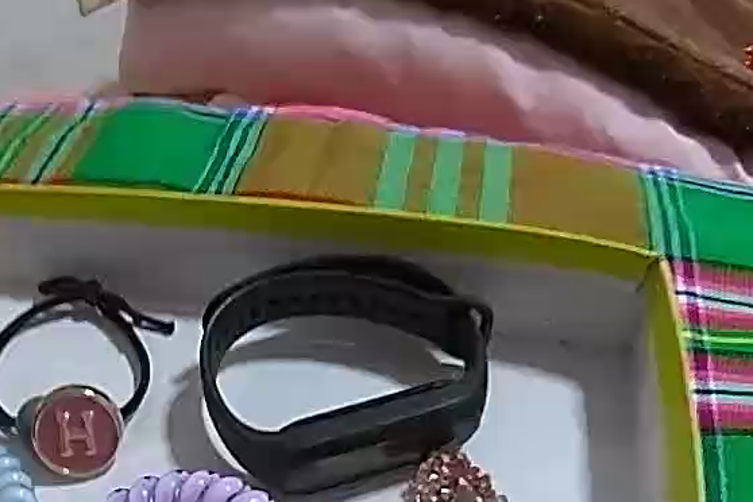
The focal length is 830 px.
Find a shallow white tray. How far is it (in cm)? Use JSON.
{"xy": [578, 425], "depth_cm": 18.3}
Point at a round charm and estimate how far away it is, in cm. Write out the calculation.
Location: (69, 425)
Opposite edges: (54, 388), (97, 475)
Apparent span = sqrt((97 - 54)**2 + (475 - 388)**2) = 97 px
Physical span ~ 2.2 cm
Distance = focal length * physical span / apparent span = 830 * 2.2 / 97 = 18.8 cm
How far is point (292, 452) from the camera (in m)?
0.16
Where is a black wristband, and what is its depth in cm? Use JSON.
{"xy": [369, 437], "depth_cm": 16.5}
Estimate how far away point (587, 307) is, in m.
0.19
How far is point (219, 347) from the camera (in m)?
0.19
